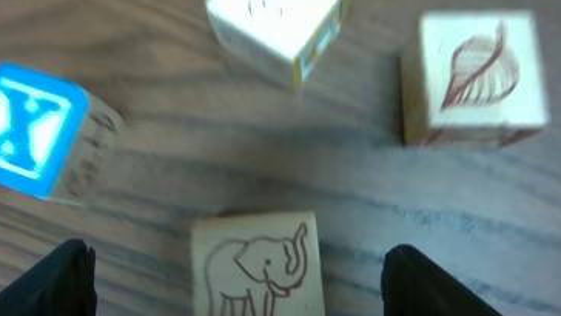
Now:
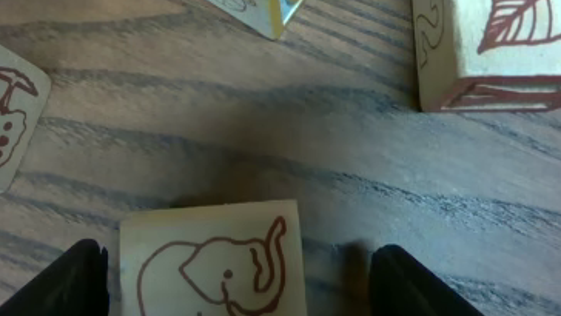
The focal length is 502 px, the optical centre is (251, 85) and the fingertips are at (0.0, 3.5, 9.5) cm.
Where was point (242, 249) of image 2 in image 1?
[277, 245]
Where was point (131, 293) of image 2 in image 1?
[200, 275]
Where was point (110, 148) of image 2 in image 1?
[169, 173]
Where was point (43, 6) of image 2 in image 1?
[116, 63]
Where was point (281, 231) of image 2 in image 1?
[304, 233]
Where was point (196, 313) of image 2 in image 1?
[246, 289]
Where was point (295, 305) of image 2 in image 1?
[313, 283]
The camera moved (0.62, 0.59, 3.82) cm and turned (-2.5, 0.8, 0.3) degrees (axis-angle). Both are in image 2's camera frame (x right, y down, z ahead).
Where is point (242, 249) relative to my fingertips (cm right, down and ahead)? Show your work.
Same point in image 1: (277, 245)
Lens distortion: small
Without the rotation = (277, 245) rotated by (2.5, -0.8, -0.3) degrees = (270, 221)
Shift in x = 270 - 242 = 28 px
Pixels from centre = 270 - 251 = 19 px
Depth = (focal length * move right - pixels from centre * move ahead) / shift = (502 * 0.62 - 19 * 3.82) / 28 = (311.24 - 72.58) / 28 = 238.66 / 28 = 8.5 cm
Right of the camera = (x - centre x) * depth / focal length = (242 - 251) * 8.5 / 502 = -0.2 cm
Down from the camera = (y - centre y) * depth / focal length = (249 - 85) * 8.5 / 502 = 2.8 cm
From the fingertips = (right, down, depth) - fingertips = (-0.2, 2.8, 8.5) - (0.0, 3.5, 9.5) = (-0.2, -0.7, -1.0) cm
Would the fingertips close on that exact spot? maybe
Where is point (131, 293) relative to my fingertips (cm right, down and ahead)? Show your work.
Same point in image 1: (200, 275)
Lens distortion: small
Without the rotation = (200, 275) rotated by (2.5, -0.8, -0.3) degrees = (195, 251)
Shift in x = 195 - 131 = 64 px
Pixels from centre = 195 - 251 = -56 px
Depth = (focal length * move right - pixels from centre * move ahead) / shift = (502 * 0.62 - (-56) * 3.82) / 64 = (311.24 - (-213.92)) / 64 = 525.16 / 64 = 8.2 cm
Right of the camera = (x - centre x) * depth / focal length = (131 - 251) * 8.2 / 502 = -2.0 cm
Down from the camera = (y - centre y) * depth / focal length = (293 - 85) * 8.2 / 502 = 3.4 cm
From the fingertips = (right, down, depth) - fingertips = (-2.0, 3.4, 8.2) - (0.0, 3.5, 9.5) = (-2.0, -0.1, -1.3) cm
Would the fingertips close on that exact spot? yes
